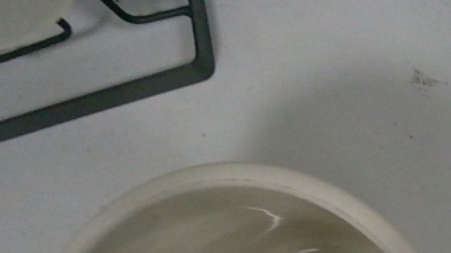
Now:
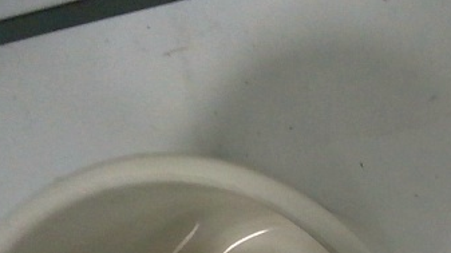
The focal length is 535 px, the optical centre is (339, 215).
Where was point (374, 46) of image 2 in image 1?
[82, 188]
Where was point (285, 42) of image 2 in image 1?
[19, 188]
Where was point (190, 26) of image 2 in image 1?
out of view
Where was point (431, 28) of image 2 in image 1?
[123, 171]
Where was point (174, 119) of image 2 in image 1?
out of view
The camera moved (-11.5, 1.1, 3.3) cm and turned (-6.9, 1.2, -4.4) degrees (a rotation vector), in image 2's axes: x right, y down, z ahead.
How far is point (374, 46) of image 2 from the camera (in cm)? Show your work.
In image 1: (82, 188)
Lens distortion: small
Corrected for the turn = (82, 188) rotated by (6.9, -1.2, 4.4) degrees = (69, 101)
Parallax in x = 69 - 374 = -305 px
Pixels from centre = 69 - 339 = -270 px
Depth = (focal length · move right - pixels from centre · move ahead) / parallax = (535 · (-11.5) - (-270) · 3.3) / (-305) = (-6152.5 - (-891)) / (-305) = -5261.5 / (-305) = 17.3 cm
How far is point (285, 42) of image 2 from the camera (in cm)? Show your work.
In image 1: (19, 188)
Lens distortion: small
Corrected for the turn = (19, 188) rotated by (6.9, -1.2, 4.4) degrees = (4, 96)
Parallax in x = 4 - 285 = -281 px
Pixels from centre = 4 - 339 = -335 px
Depth = (focal length · move right - pixels from centre · move ahead) / parallax = (535 · (-11.5) - (-335) · 3.3) / (-281) = (-6152.5 - (-1105.5)) / (-281) = -5047 / (-281) = 18.0 cm
